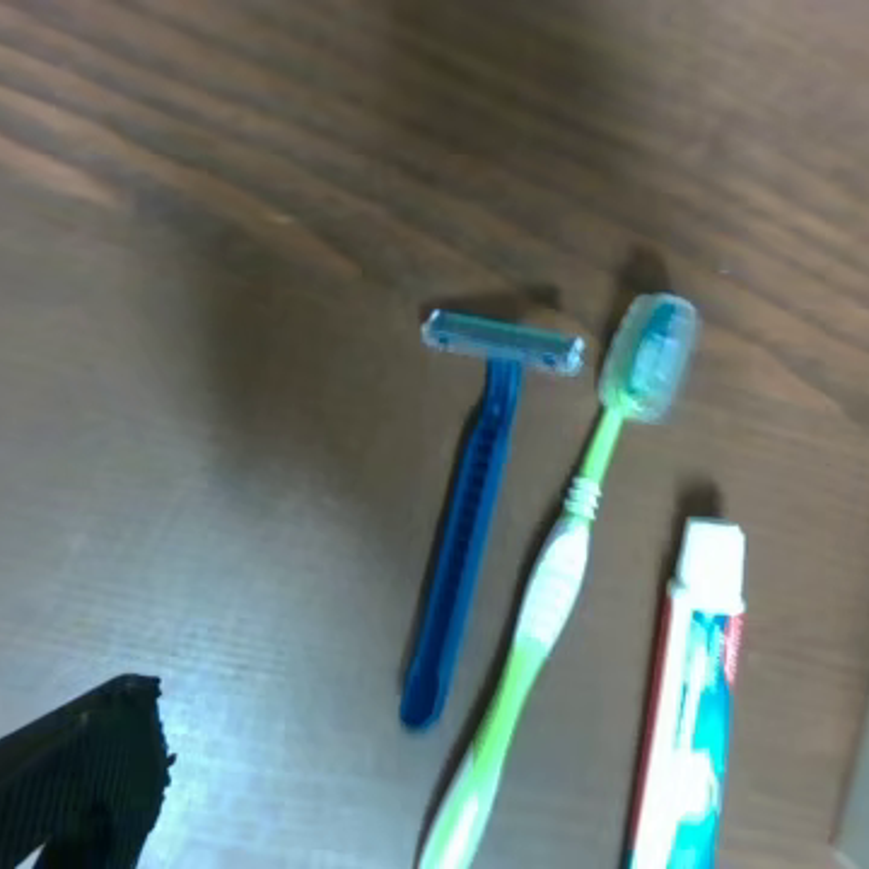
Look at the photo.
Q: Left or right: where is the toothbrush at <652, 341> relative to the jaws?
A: Right
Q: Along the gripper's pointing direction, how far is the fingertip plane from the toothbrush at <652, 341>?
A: 0.133 m
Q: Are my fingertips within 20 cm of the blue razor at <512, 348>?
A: Yes
